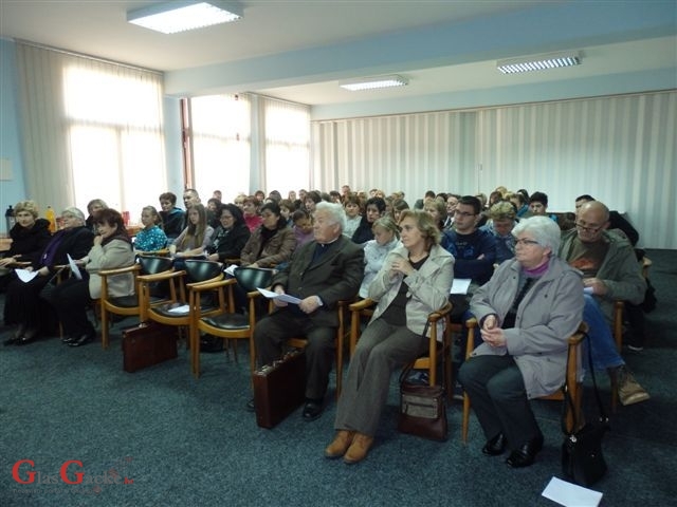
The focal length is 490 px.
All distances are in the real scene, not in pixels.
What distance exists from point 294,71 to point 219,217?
2395 millimetres

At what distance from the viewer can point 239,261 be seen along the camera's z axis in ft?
14.8

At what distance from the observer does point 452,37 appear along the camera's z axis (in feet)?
17.3

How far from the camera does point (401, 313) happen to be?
8.91 ft

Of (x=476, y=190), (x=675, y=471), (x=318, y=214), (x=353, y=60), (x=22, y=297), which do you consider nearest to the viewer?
(x=675, y=471)

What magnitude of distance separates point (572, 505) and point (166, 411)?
214cm

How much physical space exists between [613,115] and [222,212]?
23.6 feet

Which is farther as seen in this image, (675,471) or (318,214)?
(318,214)

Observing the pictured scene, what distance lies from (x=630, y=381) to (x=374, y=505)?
5.87 ft

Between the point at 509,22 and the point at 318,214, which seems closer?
the point at 318,214

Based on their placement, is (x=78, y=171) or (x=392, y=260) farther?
(x=78, y=171)

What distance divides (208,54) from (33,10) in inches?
83.3

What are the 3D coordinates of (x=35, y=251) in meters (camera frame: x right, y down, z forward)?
(-2.88, -0.02, 4.62)

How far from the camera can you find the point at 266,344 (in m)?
2.86

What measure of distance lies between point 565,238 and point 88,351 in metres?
3.69

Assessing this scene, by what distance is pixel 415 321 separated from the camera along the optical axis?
259 cm

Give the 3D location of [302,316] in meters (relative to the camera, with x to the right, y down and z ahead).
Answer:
(-0.22, 0.38, 2.97)

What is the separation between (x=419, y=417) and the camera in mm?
2479

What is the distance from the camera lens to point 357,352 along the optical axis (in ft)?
8.30

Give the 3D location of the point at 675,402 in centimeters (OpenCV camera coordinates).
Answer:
(196, 87, 283)

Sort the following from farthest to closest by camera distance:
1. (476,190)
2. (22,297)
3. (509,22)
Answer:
(476,190)
(509,22)
(22,297)

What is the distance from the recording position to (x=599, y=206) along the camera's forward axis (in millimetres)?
3035

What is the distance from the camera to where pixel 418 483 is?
214cm
